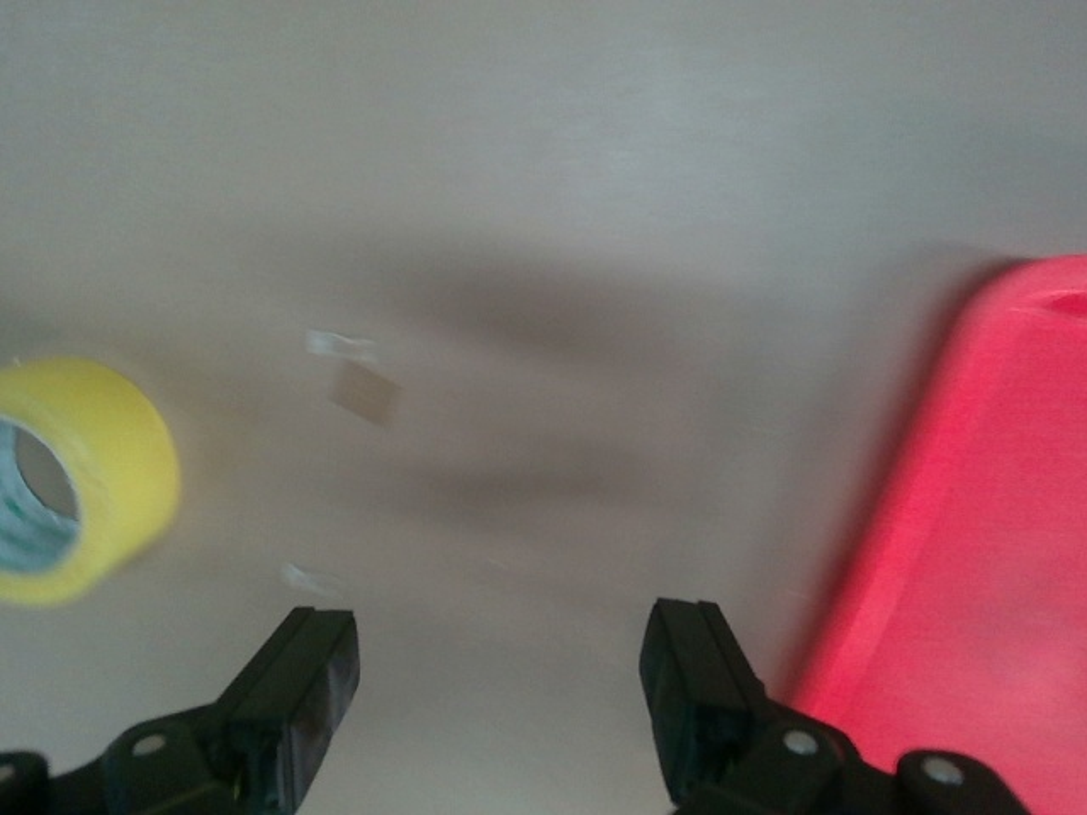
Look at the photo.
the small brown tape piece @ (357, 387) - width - 3.1 centimetres.
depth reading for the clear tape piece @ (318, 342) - 31.3 centimetres.
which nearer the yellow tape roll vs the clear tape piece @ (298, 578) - The yellow tape roll.
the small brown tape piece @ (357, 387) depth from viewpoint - 31.8 centimetres.
